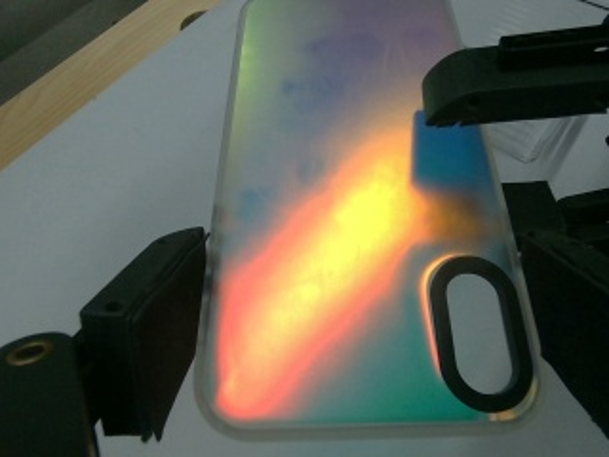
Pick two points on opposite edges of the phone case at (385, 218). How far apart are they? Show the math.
Physical size: about 6.4 cm
Opposite edges: (214, 218), (505, 218)
Apparent size = 505 - 214 = 291 px
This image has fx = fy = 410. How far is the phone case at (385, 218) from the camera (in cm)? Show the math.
Distance = focal length * physical size / apparent size = 410 * 6.4 / 291 = 9.0 cm
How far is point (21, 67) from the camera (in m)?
1.289
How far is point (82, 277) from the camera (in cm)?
29.1
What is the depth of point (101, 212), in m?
0.316
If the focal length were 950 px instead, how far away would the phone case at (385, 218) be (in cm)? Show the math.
Distance = focal length * physical size / apparent size = 950 * 6.4 / 291 = 20.9 cm
